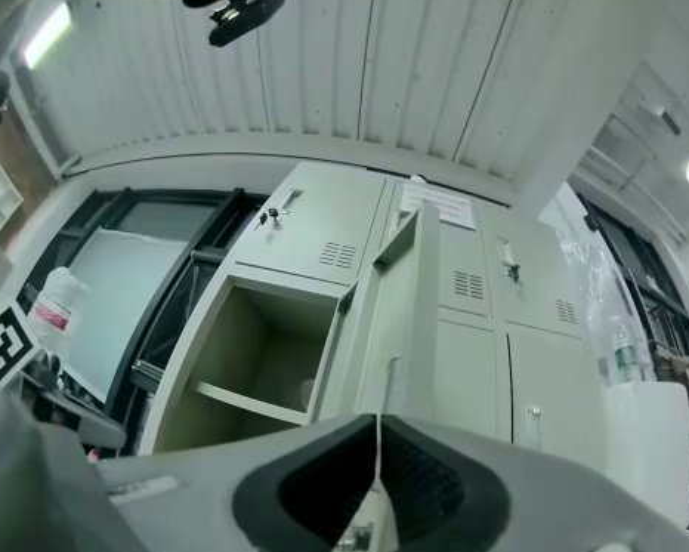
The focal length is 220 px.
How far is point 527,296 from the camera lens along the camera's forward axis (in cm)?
42.1

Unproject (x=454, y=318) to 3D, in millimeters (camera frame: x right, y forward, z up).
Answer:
(210, 389, -80)

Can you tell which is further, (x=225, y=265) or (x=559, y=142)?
(x=559, y=142)

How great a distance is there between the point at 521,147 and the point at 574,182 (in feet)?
9.10

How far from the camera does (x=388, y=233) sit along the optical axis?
0.52 metres

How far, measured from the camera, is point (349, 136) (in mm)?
1610

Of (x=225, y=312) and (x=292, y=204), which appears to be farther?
(x=292, y=204)

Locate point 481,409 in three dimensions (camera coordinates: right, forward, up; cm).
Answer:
(22.3, 28.7, -21.9)

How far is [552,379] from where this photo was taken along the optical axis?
302 mm

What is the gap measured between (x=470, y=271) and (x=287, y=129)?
1.85m

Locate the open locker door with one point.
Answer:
[399, 299]

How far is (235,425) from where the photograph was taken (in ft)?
1.82

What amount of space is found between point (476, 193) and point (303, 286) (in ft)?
5.20

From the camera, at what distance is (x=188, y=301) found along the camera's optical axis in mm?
1372

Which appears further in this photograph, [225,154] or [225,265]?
[225,154]

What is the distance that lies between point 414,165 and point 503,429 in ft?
5.32

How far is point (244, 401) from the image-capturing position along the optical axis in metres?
0.35

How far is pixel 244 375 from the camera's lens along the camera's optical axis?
598 millimetres
